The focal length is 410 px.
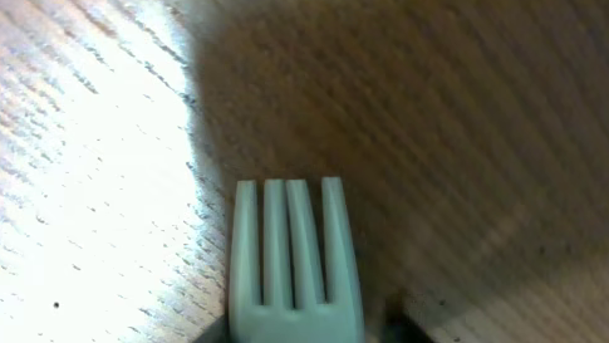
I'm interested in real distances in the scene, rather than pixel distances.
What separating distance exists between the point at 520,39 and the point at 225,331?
0.245ft

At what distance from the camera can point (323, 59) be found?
65 mm

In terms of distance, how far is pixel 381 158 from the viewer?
0.241ft

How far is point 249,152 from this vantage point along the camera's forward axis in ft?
0.24

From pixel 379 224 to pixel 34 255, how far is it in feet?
0.24

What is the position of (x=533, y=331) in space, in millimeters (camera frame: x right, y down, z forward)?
(55, 38, 95)

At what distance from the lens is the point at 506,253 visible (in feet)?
0.27

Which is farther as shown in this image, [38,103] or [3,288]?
[3,288]

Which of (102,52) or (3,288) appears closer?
(102,52)

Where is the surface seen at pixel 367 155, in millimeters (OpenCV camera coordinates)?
(11, -3, 73)

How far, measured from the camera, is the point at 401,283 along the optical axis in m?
0.09

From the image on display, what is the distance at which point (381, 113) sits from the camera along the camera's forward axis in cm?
6.9

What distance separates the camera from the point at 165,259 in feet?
0.28

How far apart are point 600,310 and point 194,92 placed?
0.10 meters

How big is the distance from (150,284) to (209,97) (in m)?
0.05

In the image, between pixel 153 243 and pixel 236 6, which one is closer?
pixel 236 6

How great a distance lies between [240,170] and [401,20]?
3.7 cm

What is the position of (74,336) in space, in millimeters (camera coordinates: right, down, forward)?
(-55, 40, 96)

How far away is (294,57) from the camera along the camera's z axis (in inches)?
2.56

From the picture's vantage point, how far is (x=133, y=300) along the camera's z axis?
91 mm

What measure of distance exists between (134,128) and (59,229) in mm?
29
